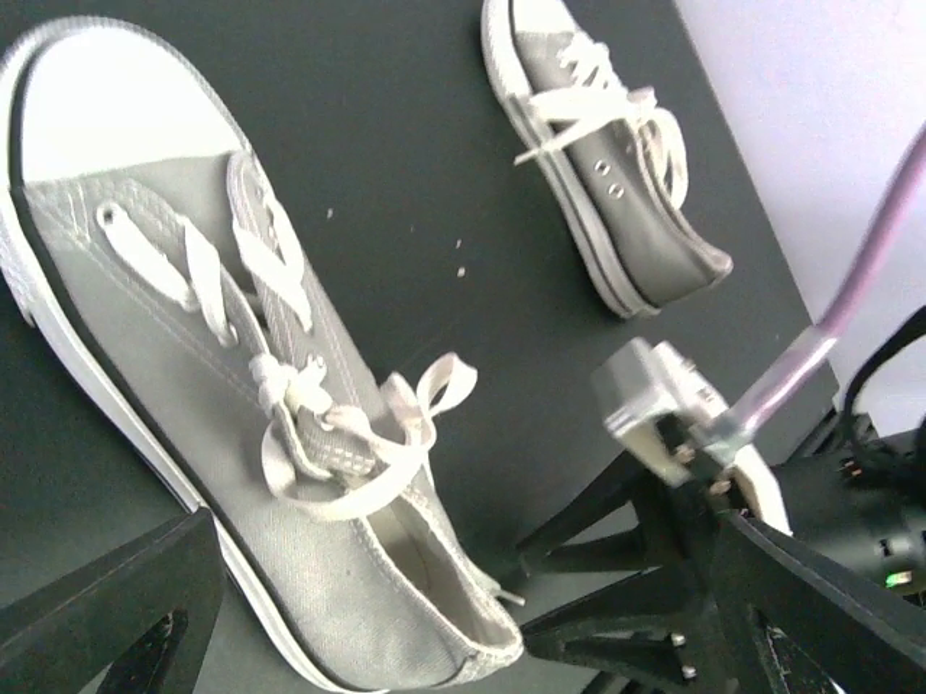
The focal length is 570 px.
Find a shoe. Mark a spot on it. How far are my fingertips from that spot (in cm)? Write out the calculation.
Where the fingertips would meet: at (467, 547), depth ≈ 9.6 cm
Shoe: at (605, 148), depth ≈ 36.0 cm
Ahead = object depth - fingertip depth = 36.0 - 9.6 = 26.4 cm
Right of the fingertips ≈ 8.9 cm
Down from the fingertips ≈ -16.2 cm
Straight-line distance = sqrt(ahead^2 + right^2 + down^2) = sqrt(26.4^2 + 8.9^2 + (-16.2)^2) = 32.2 cm
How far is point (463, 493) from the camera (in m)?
0.27
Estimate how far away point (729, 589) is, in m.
0.09
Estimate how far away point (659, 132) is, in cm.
36.0
